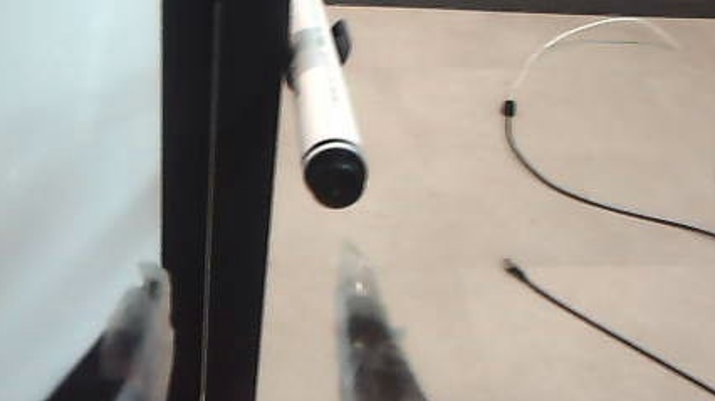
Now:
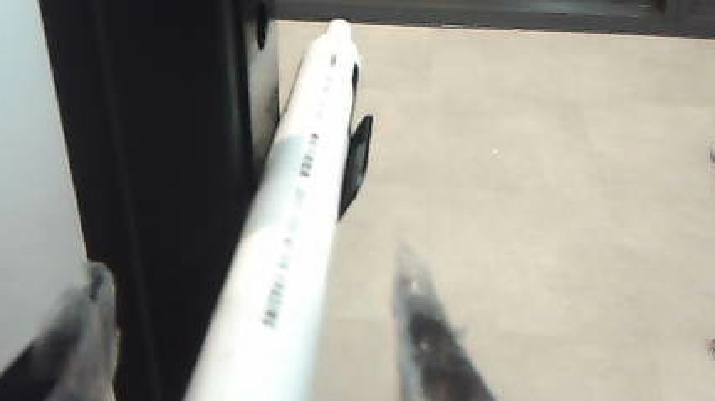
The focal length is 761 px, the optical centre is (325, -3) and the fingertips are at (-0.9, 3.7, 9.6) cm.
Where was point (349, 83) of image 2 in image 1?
[320, 3]
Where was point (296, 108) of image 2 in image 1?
[300, 14]
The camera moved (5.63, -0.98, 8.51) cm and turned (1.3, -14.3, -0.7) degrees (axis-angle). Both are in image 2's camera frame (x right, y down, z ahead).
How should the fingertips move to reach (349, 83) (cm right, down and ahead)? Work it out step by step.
In image 1: (320, 3)
Lens distortion: small
Without the rotation = (320, 3) rotated by (-1.3, 14.3, 0.7) degrees = (514, 22)
Shift in x = 514 − 349 = 165 px
Pixels from centre = 514 − 325 = 189 px
Depth = (focal length × move right − pixels from centre × move ahead) ÷ shift = (761 × 5.63 − 189 × 8.51) ÷ 165 = (4284.43 − 1608.39) ÷ 165 = 2676.04 ÷ 165 = 16.2 cm
Right of the camera = (x − centre x) × depth ÷ focal length = (349 − 325) × 16.2 ÷ 761 = 0.5 cm
Down from the camera = (y − centre y) × depth ÷ focal length = (83 − (-3)) × 16.2 ÷ 761 = 1.8 cm
From the fingertips = (right, down, depth) − fingertips = (0.5, 1.8, 16.2) − (-0.9, 3.7, 9.6) = (1.4, -1.9, 6.6) cm
Between the fingers? no
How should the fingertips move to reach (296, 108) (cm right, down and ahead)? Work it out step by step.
In image 1: (300, 14)
Lens distortion: small
Without the rotation = (300, 14) rotated by (-1.3, 14.3, 0.7) degrees = (492, 33)
Shift in x = 492 − 296 = 196 px
Pixels from centre = 492 − 325 = 167 px
Depth = (focal length × move right − pixels from centre × move ahead) ÷ shift = (761 × 5.63 − 167 × 8.51) ÷ 196 = (4284.43 − 1421.17) ÷ 196 = 2863.26 ÷ 196 = 14.6 cm
Right of the camera = (x − centre x) × depth ÷ focal length = (296 − 325) × 14.6 ÷ 761 = -0.6 cm
Down from the camera = (y − centre y) × depth ÷ focal length = (108 − (-3)) × 14.6 ÷ 761 = 2.1 cm
From the fingertips = (right, down, depth) − fingertips = (-0.6, 2.1, 14.6) − (-0.9, 3.7, 9.6) = (0.3, -1.6, 5.0) cm
Between the fingers? no
